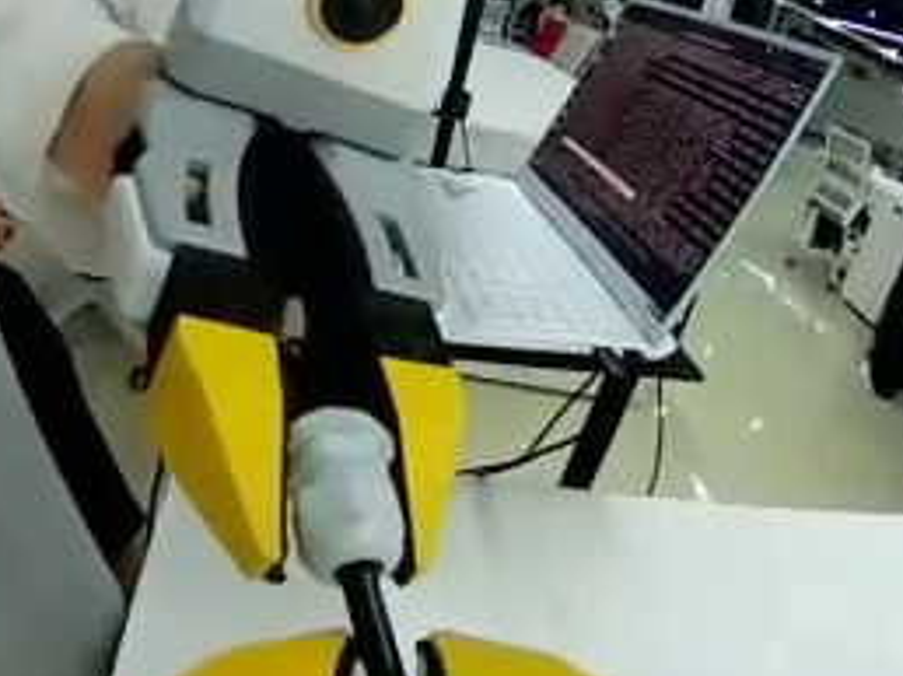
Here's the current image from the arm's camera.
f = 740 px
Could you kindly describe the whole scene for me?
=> A robot gripper with yellow fingers holds a pale grey fitting with a black rod or cable coming out of it, and more yellow fingers are visible at the bottom edge. Behind it, an open laptop showing lines of text sits on a black stand beside a white table. The room has a shiny floor, with a white chair in the background and part of a person at the left.
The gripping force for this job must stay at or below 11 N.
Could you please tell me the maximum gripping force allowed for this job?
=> 11 N
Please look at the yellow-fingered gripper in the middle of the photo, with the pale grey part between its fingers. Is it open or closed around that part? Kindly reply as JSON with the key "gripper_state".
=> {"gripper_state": "closed"}
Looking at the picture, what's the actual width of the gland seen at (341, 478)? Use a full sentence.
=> The span of the gland seen at (341, 478) from edge to edge is 0.020 m.
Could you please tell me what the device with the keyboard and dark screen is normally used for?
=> Computing, such as running programs
